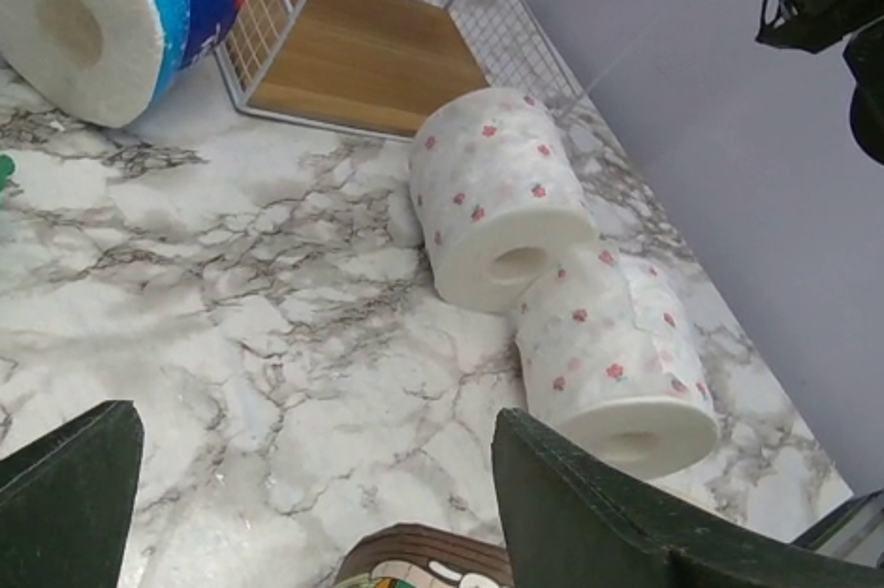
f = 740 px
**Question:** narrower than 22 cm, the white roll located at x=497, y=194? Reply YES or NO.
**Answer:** YES.

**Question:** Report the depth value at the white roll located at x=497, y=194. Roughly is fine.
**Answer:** Close to 46 cm.

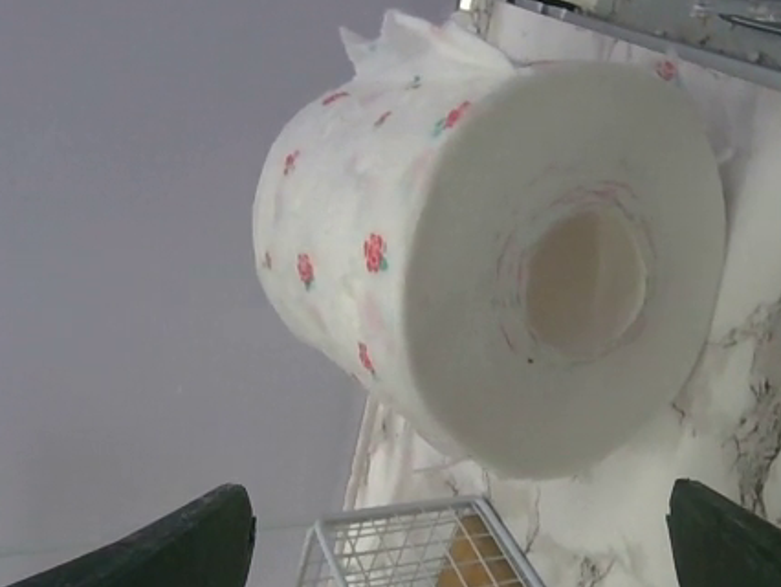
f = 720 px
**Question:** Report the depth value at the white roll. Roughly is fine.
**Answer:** Close to 17 cm.

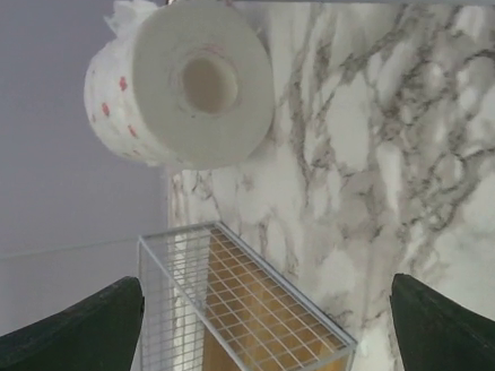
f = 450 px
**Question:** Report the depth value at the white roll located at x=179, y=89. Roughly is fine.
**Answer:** Close to 29 cm.

